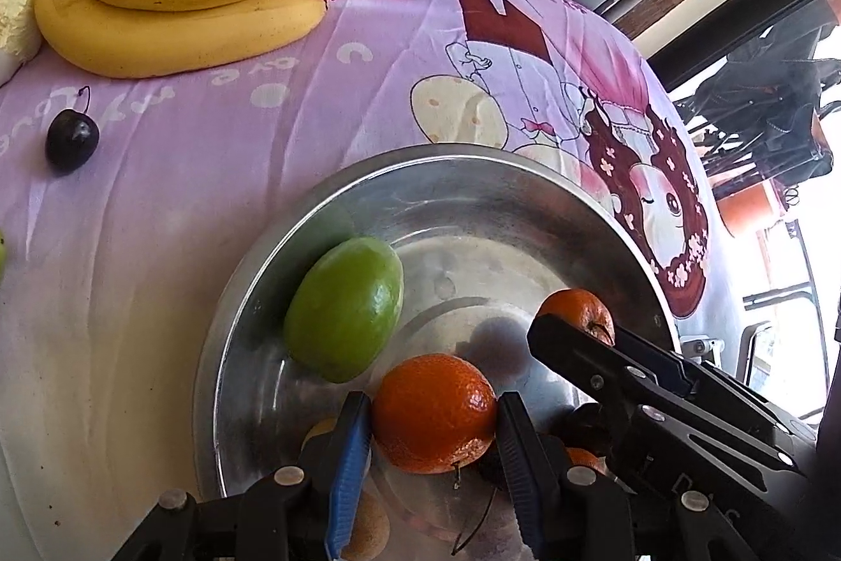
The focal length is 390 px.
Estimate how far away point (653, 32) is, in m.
0.568
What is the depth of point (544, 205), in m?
0.184
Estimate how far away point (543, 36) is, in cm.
26.8
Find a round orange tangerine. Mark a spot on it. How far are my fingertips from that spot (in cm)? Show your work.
Where the fingertips would meet: pixel (429, 405), depth ≈ 13.1 cm
Round orange tangerine: pixel (435, 413), depth ≈ 10.8 cm
Forward = object depth - fingertip depth = 10.8 - 13.1 = -2.3 cm
Right of the fingertips ≈ 0.2 cm
Down from the fingertips ≈ -0.3 cm
Distance = sqrt(forward^2 + right^2 + down^2) = sqrt((-2.3)^2 + 0.2^2 + (-0.3)^2) = 2.3 cm
